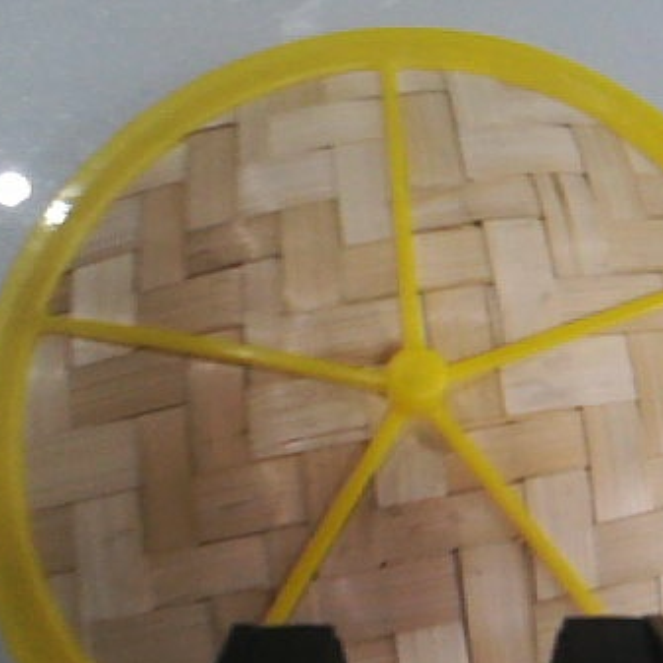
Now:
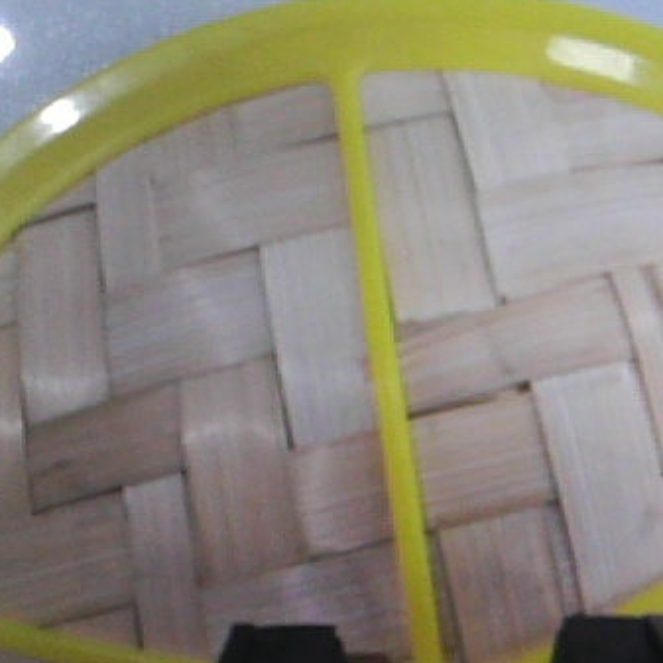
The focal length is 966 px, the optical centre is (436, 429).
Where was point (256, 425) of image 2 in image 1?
[324, 234]
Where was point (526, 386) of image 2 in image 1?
[479, 223]
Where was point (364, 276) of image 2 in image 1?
[390, 164]
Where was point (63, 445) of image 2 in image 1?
[209, 242]
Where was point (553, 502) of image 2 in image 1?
[491, 283]
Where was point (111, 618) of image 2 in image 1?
[227, 333]
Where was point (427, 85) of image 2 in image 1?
[434, 76]
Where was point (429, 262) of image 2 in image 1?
[427, 160]
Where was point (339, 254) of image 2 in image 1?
[376, 153]
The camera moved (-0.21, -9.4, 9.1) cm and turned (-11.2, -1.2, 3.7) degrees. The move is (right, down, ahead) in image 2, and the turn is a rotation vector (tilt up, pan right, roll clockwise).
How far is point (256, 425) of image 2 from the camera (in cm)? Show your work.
Same point in image 1: (324, 234)
Lens distortion: small
With the camera's turn undone = (324, 234) rotated by (11.2, 1.2, -3.7) degrees = (319, 35)
Disparity in y = 35 − 425 = -390 px
Pixels from centre = 35 − 429 = -394 px
Depth = (focal length × move down − pixels from centre × move ahead) / disparity = (966 × (-9.4) − (-394) × 9.1) / (-390) = (-9080.4 − (-3585.4)) / (-390) = -5495 / (-390) = 14.1 cm
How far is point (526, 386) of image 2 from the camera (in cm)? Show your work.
Same point in image 1: (479, 223)
Lens distortion: small
With the camera's turn undone = (479, 223) rotated by (11.2, 1.2, -3.7) degrees = (482, 11)
Disparity in y = 11 − 386 = -375 px
Pixels from centre = 11 − 429 = -418 px
Depth = (focal length × move down − pixels from centre × move ahead) / disparity = (966 × (-9.4) − (-418) × 9.1) / (-375) = (-9080.4 − (-3803.8)) / (-375) = -5276.6 / (-375) = 14.1 cm
